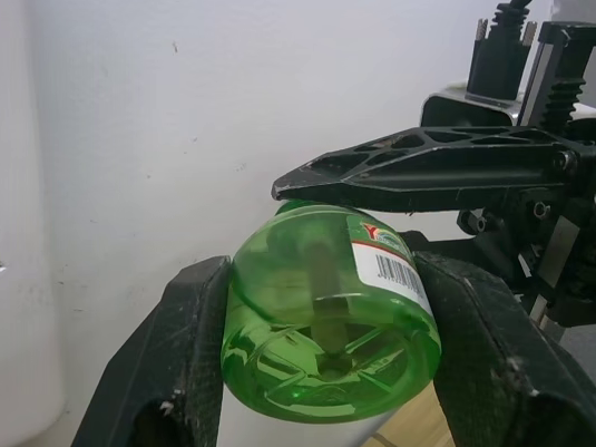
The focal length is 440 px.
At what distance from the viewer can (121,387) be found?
61 millimetres

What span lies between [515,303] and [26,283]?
13.2 centimetres

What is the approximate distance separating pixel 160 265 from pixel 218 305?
0.439 feet

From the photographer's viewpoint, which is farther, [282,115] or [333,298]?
[282,115]

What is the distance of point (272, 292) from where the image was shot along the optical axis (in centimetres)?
7.9

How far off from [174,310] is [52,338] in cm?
9.5

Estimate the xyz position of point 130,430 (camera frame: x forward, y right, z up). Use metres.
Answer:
(0.055, -0.021, -0.027)

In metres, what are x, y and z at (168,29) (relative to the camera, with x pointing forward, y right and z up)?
(0.179, -0.053, 0.079)

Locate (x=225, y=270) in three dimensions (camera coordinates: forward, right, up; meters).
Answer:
(0.090, -0.015, -0.010)

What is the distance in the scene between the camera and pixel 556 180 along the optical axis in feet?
0.38

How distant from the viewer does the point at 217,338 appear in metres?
0.08

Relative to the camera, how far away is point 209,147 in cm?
21.1

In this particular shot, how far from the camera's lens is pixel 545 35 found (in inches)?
4.91

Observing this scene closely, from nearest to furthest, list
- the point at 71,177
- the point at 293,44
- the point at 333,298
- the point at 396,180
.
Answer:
the point at 333,298 < the point at 396,180 < the point at 71,177 < the point at 293,44

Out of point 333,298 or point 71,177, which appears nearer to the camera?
point 333,298

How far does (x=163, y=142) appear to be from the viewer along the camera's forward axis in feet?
0.63

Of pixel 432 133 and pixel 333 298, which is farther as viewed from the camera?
pixel 432 133

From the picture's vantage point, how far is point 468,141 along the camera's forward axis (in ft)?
0.39

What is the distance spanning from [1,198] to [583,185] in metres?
0.16

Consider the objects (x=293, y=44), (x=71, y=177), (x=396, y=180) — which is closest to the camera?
(x=396, y=180)

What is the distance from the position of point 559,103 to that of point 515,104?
0.85 inches

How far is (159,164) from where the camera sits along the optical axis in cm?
19.3

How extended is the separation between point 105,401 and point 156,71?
0.15 meters
